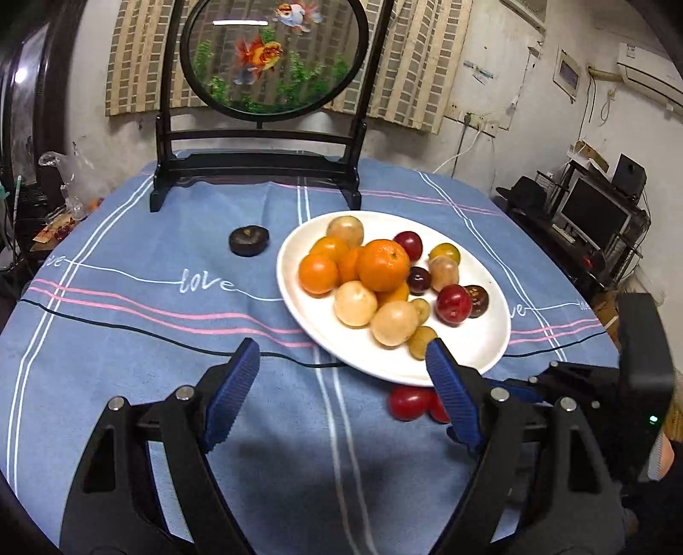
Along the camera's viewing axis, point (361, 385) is 19.5 cm out.
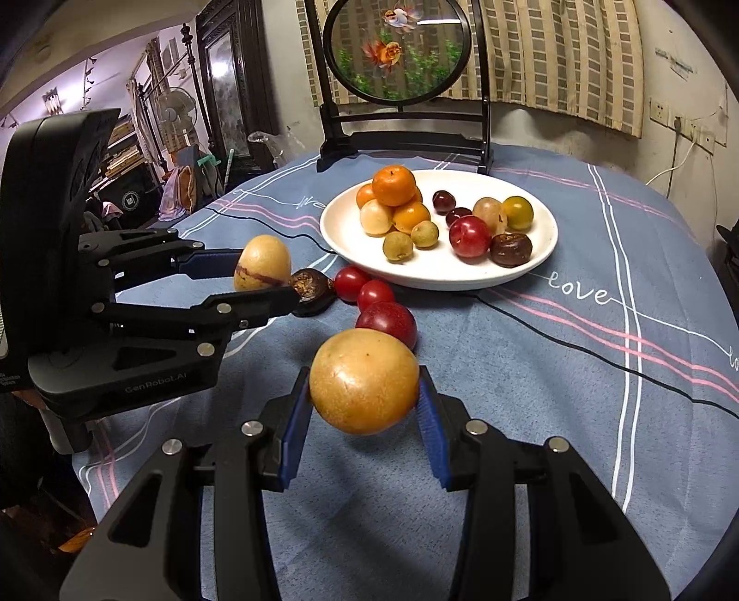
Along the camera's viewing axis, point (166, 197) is 168.2 cm out.
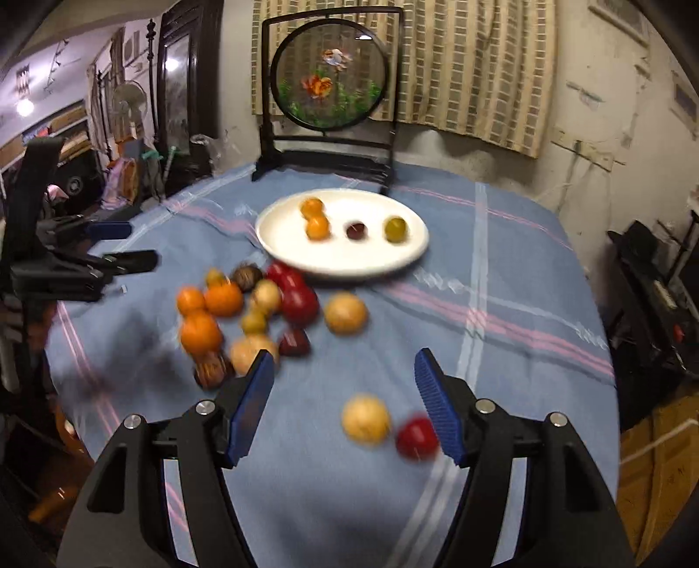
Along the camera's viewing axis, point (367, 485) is 16.2 cm out.
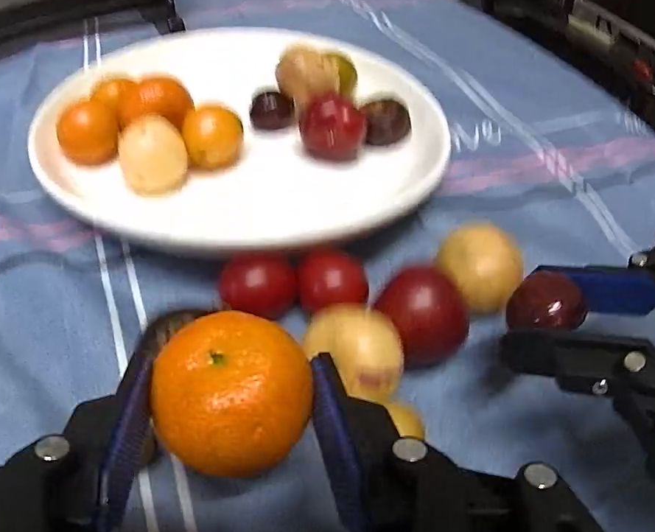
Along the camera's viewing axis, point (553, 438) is 16.8 cm out.
